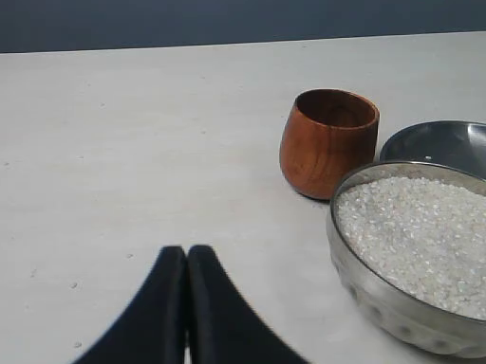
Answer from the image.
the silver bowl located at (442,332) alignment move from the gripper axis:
Right: 131 mm / down: 96 mm
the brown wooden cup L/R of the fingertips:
Right
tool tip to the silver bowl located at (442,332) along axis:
93 mm
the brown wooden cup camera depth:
352 mm
